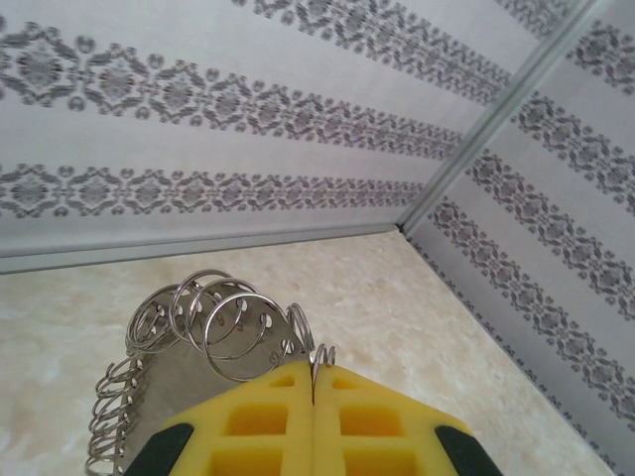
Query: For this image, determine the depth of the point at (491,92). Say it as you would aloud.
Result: seventy-five centimetres
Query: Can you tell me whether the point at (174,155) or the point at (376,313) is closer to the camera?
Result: the point at (174,155)
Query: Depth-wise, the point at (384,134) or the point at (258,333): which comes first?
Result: the point at (258,333)
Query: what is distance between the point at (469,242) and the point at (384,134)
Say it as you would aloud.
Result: thirty-six centimetres
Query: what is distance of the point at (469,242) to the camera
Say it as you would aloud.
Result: eighty-six centimetres
